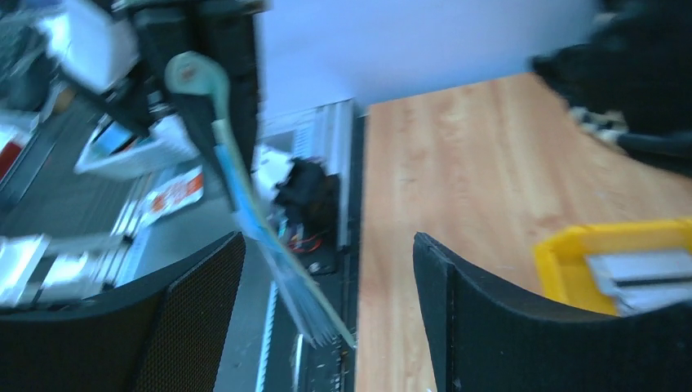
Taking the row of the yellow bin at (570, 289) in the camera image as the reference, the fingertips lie above it.
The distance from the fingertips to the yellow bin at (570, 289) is 43.3cm.
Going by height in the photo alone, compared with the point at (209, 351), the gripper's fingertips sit higher.
